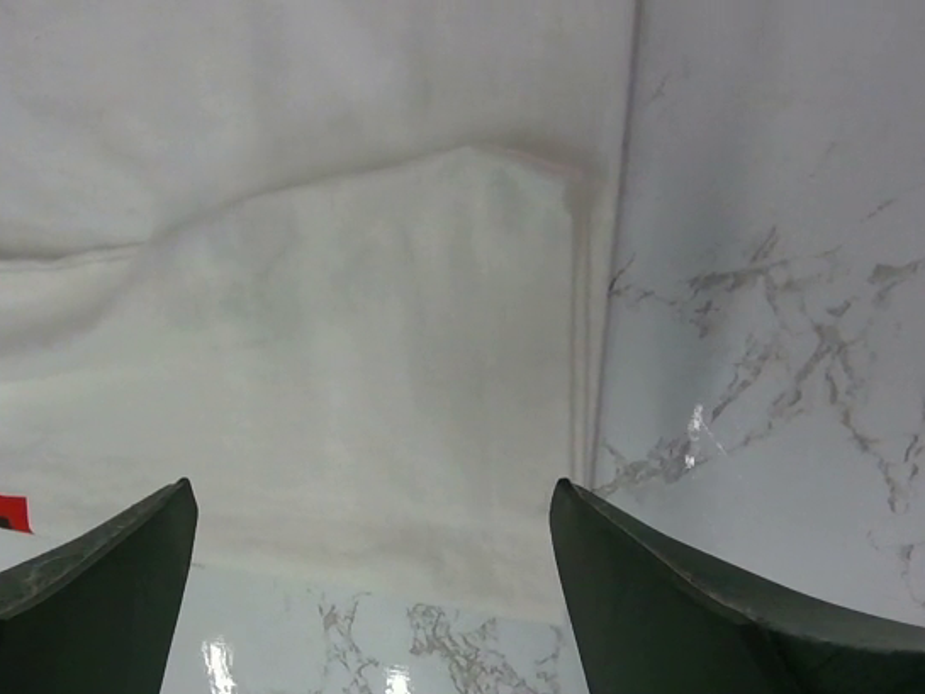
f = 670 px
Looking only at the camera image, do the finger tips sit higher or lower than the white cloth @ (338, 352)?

lower

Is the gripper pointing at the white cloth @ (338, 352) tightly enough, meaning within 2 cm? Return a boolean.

false

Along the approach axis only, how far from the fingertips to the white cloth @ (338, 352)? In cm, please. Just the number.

7.8

